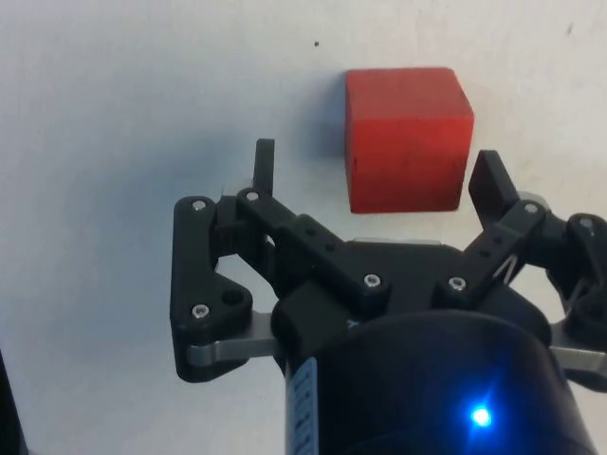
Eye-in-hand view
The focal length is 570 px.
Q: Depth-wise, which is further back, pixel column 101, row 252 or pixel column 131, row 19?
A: Pixel column 101, row 252.
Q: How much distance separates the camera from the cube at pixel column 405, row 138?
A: Around 236 millimeters.
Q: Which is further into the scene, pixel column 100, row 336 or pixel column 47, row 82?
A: Pixel column 100, row 336.
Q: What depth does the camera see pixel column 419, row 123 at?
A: Around 231 millimeters.
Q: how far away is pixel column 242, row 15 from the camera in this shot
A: Around 257 millimeters.
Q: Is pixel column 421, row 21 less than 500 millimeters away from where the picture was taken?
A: Yes.
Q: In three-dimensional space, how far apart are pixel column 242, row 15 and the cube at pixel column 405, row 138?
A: Around 92 millimeters.
